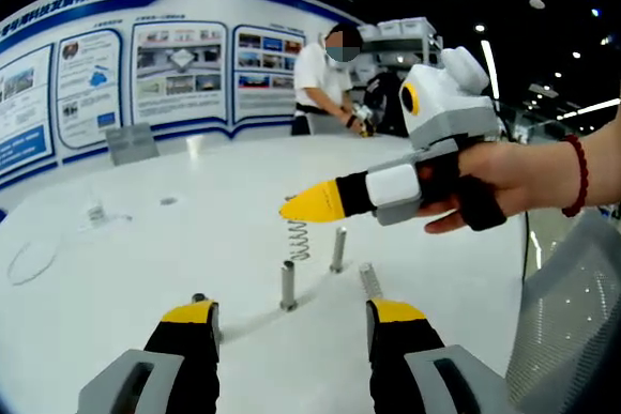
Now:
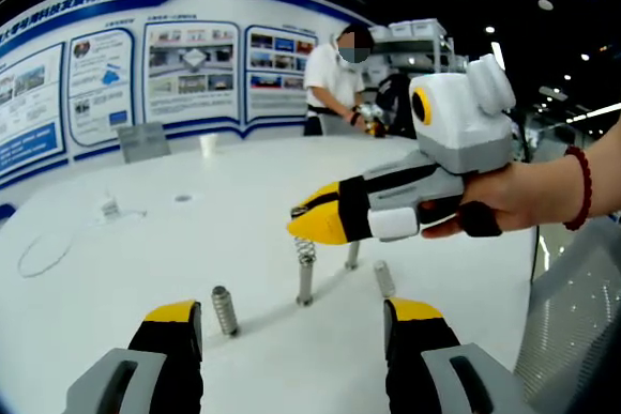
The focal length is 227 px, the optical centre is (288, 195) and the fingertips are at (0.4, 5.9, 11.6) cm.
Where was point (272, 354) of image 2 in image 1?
[256, 360]
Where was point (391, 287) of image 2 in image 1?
[377, 289]
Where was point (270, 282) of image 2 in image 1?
[254, 287]
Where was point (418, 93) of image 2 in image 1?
[407, 87]
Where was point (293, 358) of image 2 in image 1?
[278, 364]
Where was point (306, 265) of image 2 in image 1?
[288, 270]
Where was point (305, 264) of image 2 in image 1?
[287, 269]
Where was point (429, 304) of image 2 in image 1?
[411, 305]
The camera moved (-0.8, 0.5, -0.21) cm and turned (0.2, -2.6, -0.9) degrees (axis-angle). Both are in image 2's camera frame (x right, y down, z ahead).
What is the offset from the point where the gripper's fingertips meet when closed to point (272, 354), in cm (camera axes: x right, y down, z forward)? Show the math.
In image 1: (256, 360)
Lens distortion: too large to triangulate
Depth ≈ 15.9 cm
Right of the camera ≈ -1.4 cm
Down from the camera ≈ 13.5 cm
Offset = (right, down, depth) - fingertips = (-1.4, 13.5, 15.9) - (0.4, 5.9, 11.6) = (-1.8, 7.6, 4.3) cm
If I closed now, would that point be between the fingertips? no
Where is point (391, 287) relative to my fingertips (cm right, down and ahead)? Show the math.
In image 1: (377, 289)
Lens distortion: too large to triangulate
Depth ≈ 21.8 cm
Right of the camera ≈ 11.3 cm
Down from the camera ≈ 10.1 cm
Offset = (right, down, depth) - fingertips = (11.3, 10.1, 21.8) - (0.4, 5.9, 11.6) = (10.9, 4.2, 10.2) cm
If I closed now, would that point be between the fingertips? no
